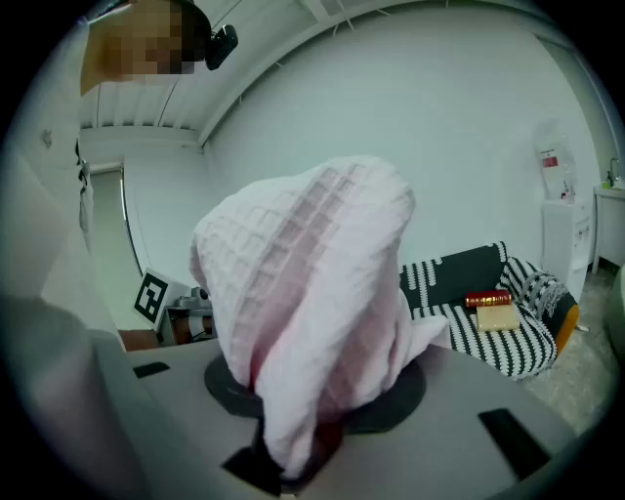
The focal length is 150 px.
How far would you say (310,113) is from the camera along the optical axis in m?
0.924

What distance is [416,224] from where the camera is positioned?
842 mm

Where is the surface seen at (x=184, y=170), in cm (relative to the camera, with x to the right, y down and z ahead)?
(-147.2, -89.8, 123.7)

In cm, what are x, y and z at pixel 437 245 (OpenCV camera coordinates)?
(81.5, -2.4, 80.9)

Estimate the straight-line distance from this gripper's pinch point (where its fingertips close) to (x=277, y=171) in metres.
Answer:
1.350

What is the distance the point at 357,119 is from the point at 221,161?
162.6 cm

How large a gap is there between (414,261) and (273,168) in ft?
4.471

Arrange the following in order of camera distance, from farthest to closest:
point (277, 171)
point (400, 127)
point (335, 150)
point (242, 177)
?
point (242, 177)
point (277, 171)
point (335, 150)
point (400, 127)

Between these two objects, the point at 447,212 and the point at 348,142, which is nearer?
the point at 447,212

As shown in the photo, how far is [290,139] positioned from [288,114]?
0.795 ft

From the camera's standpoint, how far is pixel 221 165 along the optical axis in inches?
59.69

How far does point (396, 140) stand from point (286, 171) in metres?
0.868

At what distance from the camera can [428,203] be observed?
2.540 ft

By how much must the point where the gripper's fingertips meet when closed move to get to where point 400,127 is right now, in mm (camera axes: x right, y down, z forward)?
(565, -833, 595)

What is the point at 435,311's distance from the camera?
0.769 metres

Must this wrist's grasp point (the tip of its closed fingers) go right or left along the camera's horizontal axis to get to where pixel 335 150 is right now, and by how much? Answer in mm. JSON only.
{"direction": "right", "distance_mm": 164}

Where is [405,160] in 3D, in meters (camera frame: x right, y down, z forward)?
(0.582, -0.561, 0.761)

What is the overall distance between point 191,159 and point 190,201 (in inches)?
24.15

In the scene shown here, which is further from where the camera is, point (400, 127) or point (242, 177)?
point (242, 177)

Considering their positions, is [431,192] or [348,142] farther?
[348,142]

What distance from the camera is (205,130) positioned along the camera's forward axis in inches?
48.73

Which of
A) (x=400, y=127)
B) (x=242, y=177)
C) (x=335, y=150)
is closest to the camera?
(x=400, y=127)

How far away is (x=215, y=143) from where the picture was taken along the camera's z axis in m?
1.479

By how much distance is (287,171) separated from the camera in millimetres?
1152

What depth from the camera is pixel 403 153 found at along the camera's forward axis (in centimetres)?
75.3

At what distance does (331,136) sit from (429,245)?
1.027m
